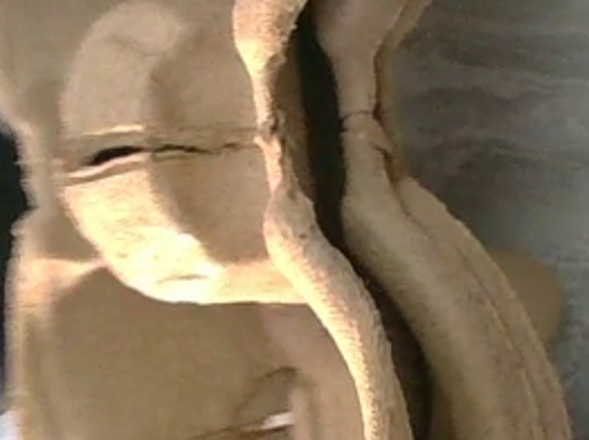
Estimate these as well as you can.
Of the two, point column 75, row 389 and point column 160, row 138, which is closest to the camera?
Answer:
point column 160, row 138
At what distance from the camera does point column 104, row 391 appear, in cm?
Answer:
16.0
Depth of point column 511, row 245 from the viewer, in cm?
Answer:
14.7
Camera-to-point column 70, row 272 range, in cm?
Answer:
15.5
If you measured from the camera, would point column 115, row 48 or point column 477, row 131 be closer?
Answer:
point column 115, row 48
